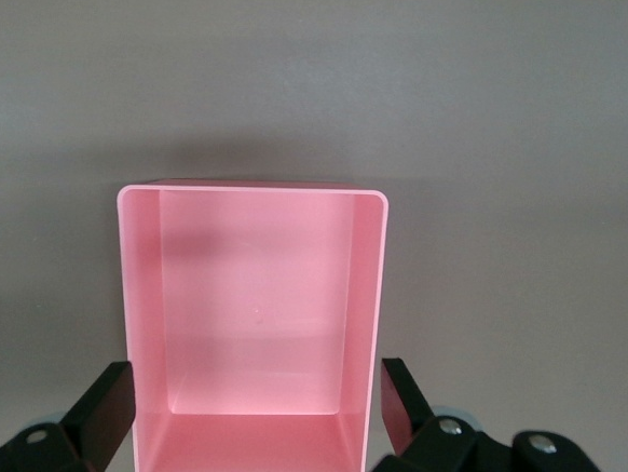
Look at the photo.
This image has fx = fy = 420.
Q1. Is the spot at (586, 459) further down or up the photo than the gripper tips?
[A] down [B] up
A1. [A] down

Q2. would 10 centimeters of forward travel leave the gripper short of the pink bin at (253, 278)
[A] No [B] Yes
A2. [B] Yes

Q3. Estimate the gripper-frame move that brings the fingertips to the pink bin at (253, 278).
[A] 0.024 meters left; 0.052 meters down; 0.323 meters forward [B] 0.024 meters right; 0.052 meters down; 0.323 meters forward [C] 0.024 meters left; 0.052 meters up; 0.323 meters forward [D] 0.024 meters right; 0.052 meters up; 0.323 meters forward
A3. [A] 0.024 meters left; 0.052 meters down; 0.323 meters forward

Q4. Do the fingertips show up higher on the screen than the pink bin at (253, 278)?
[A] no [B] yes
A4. [A] no

